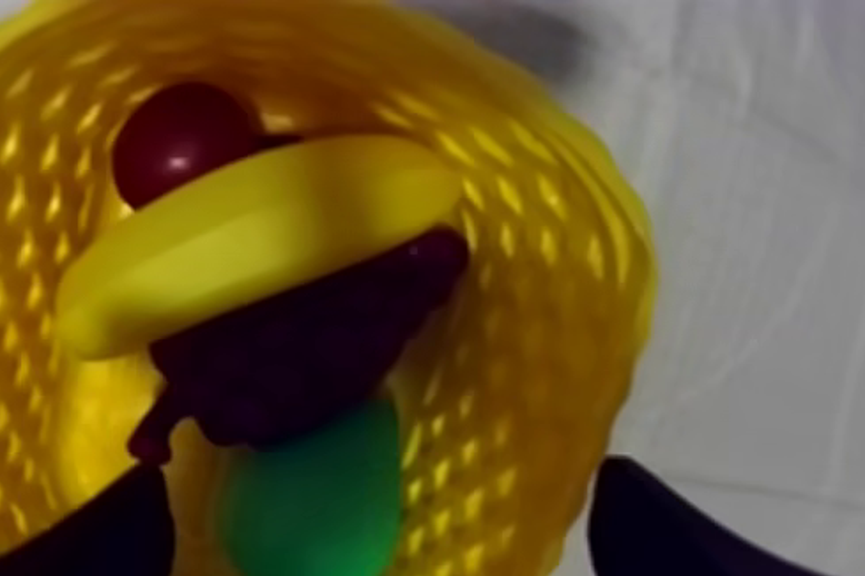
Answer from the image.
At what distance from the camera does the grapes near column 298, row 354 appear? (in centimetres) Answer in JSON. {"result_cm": 20.0}
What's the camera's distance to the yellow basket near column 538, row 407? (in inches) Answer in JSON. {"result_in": 7.9}
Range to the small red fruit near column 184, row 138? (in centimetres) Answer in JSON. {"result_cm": 18.5}
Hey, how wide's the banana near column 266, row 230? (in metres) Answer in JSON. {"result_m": 0.037}
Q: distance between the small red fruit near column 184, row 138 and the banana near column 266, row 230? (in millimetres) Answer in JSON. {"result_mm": 40}
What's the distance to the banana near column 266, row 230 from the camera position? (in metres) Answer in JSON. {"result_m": 0.177}
